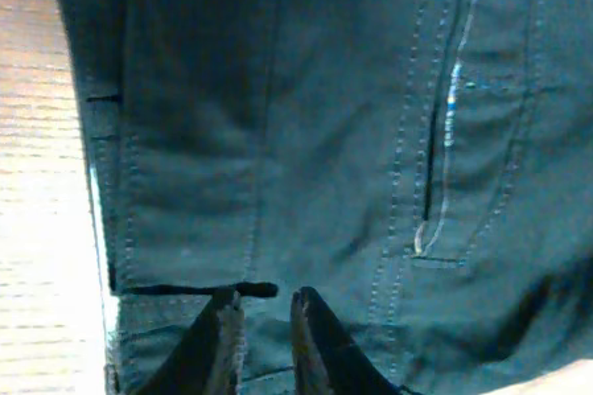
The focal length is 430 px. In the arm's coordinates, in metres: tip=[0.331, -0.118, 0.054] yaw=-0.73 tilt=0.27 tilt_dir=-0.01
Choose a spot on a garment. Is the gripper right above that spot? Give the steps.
Garment: at (384, 91)
Where the gripper would land: (231, 207)
Offset right in the image ≈ 0.055 m
Offset up in the image ≈ 0.039 m
Image right, in the arm's axes = (cos(yaw), sin(yaw)) = (cos(-0.73), sin(-0.73)) = (0.745, -0.667)
Image up, in the arm's axes = (-sin(yaw), cos(yaw)) = (0.667, 0.745)
Move = offset right * image right + offset up * image up = 0.055 * (0.745, -0.667) + 0.039 * (0.667, 0.745) = (0.067, -0.008) m
Goal = tip + move = (0.331, -0.118) + (0.067, -0.008) = (0.398, -0.126) m
Distance to move = sqrt(0.067^2 + (-0.008)^2) = 0.067 m
Lined up (within 0.02 m)? 0.067 >= 0.02, so no
